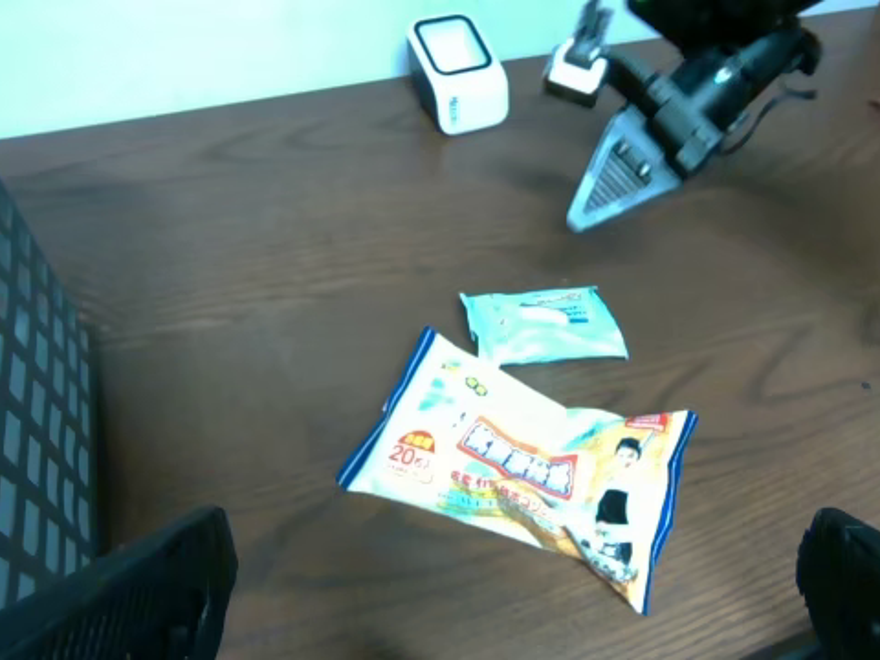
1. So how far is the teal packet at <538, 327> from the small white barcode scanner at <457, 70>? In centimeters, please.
32.5 cm.
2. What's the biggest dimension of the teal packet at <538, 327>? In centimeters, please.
12.7 cm.
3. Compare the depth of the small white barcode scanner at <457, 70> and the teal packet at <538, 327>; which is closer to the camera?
The teal packet.
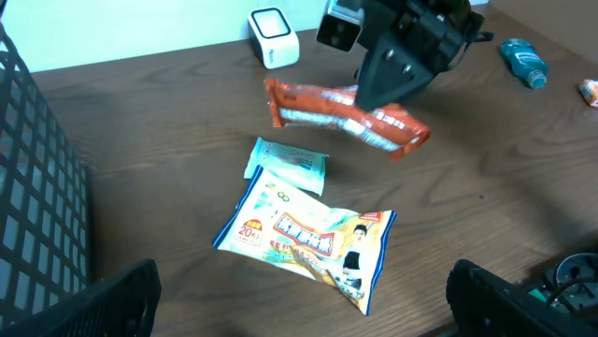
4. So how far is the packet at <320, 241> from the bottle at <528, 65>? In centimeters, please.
68.3 cm.
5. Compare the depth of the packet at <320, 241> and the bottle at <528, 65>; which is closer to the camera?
The packet.
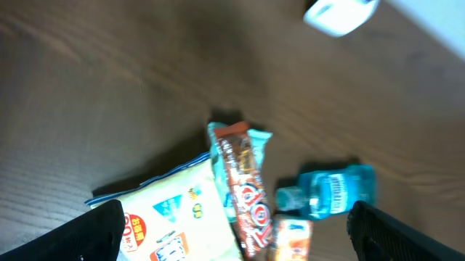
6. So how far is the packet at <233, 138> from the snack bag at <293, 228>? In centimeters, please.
15.5 cm.
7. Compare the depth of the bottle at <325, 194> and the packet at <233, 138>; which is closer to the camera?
The packet.
